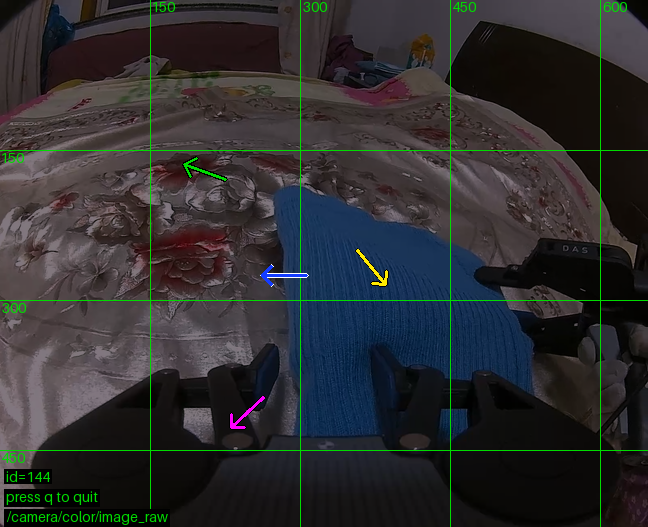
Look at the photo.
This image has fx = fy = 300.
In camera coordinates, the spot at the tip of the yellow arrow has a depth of 17.7 cm.
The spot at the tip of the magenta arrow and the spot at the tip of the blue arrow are 18.7 cm apart.
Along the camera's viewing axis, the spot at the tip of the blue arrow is 24.6 cm out.
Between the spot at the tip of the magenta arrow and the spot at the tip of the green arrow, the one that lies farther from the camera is the spot at the tip of the green arrow.
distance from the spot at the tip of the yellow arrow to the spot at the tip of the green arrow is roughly 31.5 cm
